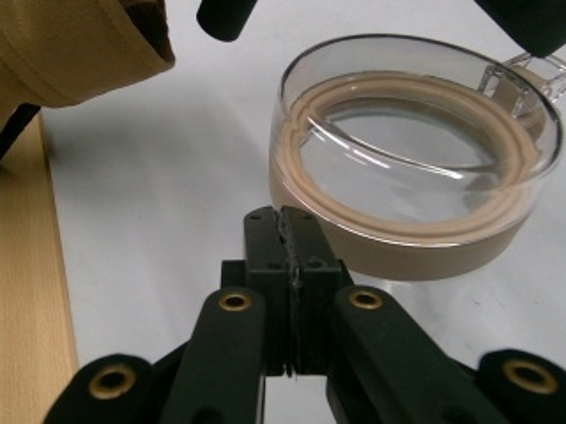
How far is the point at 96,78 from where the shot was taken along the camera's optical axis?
0.18 m

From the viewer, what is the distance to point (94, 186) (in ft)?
0.77

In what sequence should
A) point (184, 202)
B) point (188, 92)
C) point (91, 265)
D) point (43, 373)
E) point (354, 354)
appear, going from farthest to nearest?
point (188, 92), point (184, 202), point (91, 265), point (43, 373), point (354, 354)

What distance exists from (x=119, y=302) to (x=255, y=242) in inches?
5.05

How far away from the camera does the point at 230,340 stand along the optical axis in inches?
2.38

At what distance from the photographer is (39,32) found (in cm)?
16.1

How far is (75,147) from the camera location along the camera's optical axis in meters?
0.26

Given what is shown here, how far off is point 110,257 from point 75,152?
97mm

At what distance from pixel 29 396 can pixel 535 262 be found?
251 mm

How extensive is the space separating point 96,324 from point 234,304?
137 millimetres

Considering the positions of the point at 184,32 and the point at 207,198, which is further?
the point at 184,32

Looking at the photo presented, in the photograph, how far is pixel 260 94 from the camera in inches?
11.58

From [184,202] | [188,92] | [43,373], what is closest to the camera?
[43,373]

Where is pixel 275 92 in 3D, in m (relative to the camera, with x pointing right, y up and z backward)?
(-0.007, 0.091, -0.295)

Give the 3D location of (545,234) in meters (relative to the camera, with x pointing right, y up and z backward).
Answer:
(0.137, -0.012, -0.215)

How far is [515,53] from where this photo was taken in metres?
0.33

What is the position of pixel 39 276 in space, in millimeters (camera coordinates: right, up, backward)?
(-136, -36, -202)

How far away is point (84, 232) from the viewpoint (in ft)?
0.69

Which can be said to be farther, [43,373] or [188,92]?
[188,92]

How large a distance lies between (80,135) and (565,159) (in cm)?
31.8

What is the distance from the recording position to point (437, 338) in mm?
178

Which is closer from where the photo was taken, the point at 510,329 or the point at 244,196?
the point at 510,329

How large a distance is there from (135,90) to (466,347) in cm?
28.0
